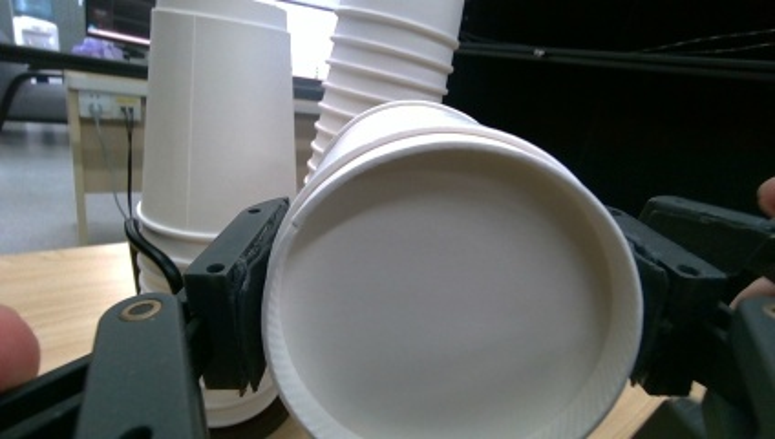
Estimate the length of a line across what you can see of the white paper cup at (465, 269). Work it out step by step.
True size ~ 6.5 cm
Endpoints: (269, 269), (635, 269)
Size in pixels = 635 - 269 = 366 px
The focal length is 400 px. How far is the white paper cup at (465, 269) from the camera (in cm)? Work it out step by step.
Distance from the camera = focal length * true size / size in pixels = 400 * 6.5 / 366 = 7.1 cm
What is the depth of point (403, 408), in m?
0.079
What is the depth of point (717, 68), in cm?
85.7
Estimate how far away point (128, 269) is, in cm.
40.1
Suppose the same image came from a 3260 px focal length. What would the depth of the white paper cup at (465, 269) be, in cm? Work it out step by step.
Distance from the camera = focal length * true size / size in pixels = 3260 * 6.5 / 366 = 57.9 cm
